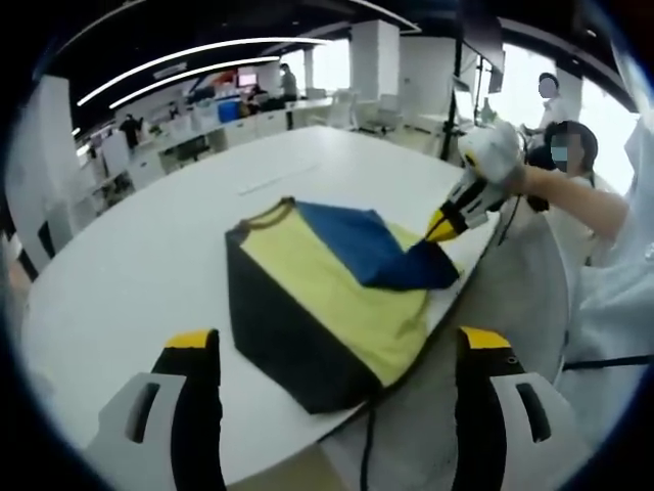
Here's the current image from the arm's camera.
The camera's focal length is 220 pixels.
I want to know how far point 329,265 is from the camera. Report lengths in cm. Close to 36.4 centimetres.
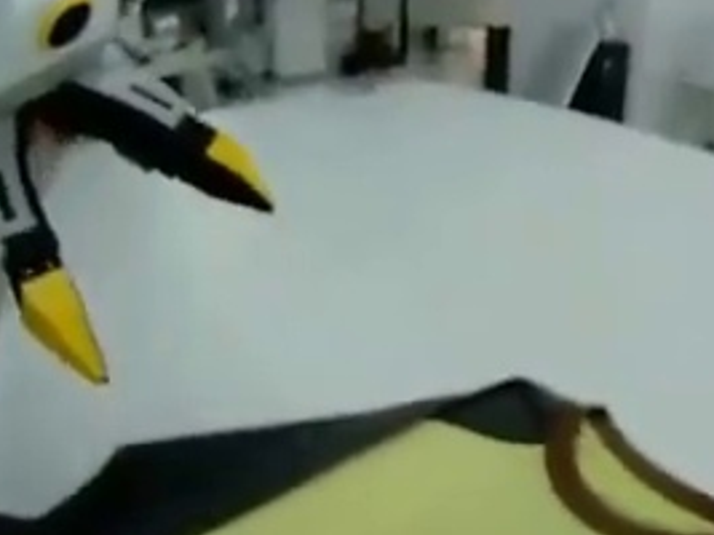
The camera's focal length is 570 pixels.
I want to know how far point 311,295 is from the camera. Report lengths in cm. Close to 51.9 centimetres.
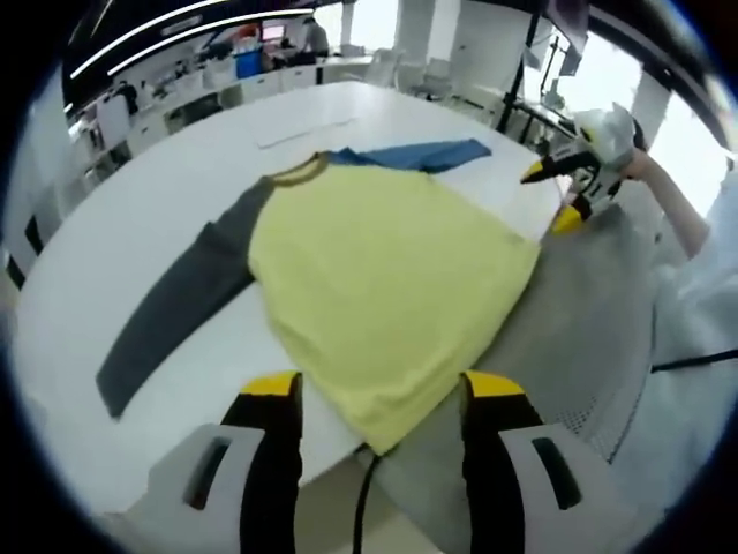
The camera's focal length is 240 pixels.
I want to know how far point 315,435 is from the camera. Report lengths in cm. Close to 17.9 centimetres.
